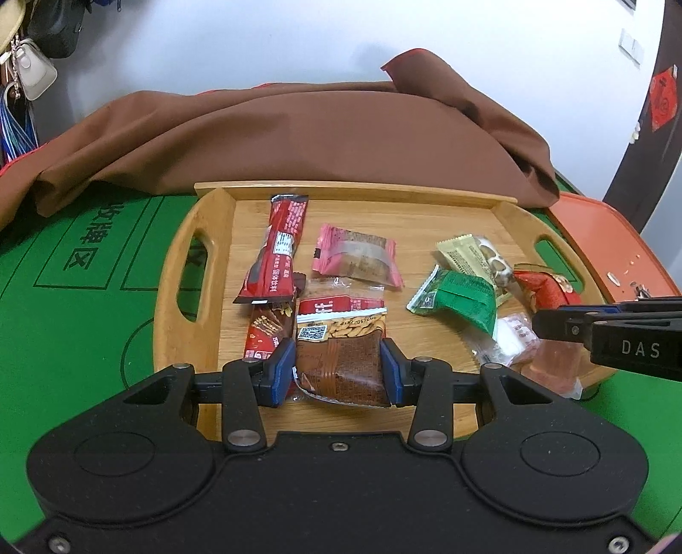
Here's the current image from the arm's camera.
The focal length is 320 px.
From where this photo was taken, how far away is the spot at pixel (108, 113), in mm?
284 millimeters
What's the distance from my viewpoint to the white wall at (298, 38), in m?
0.632 meters
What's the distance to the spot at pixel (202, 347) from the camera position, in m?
0.173 meters
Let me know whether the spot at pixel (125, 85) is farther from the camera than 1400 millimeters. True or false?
false
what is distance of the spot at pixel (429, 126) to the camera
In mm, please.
402 millimeters
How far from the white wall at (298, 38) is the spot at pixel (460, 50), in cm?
43.7 centimeters
